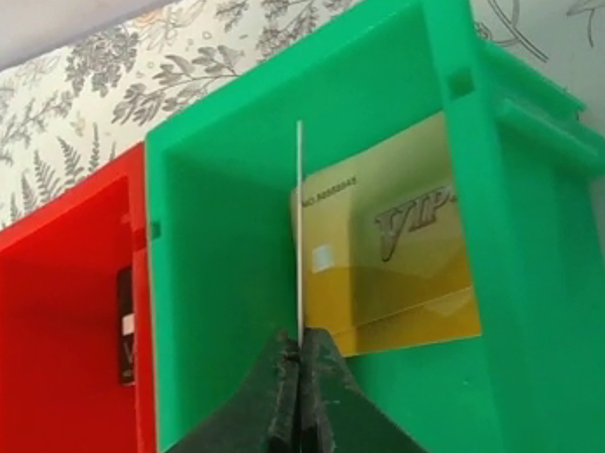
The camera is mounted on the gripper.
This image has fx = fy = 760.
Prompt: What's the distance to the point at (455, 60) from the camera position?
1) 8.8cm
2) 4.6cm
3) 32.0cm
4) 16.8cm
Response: 4

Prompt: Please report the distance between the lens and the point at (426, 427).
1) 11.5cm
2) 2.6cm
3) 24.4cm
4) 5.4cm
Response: 3

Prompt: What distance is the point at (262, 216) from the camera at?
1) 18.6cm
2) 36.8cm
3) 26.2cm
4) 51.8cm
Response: 3

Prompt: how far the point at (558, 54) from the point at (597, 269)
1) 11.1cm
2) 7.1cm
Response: 2

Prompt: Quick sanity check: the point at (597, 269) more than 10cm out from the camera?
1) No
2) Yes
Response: 2

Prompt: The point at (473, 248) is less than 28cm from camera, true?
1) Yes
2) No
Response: 1

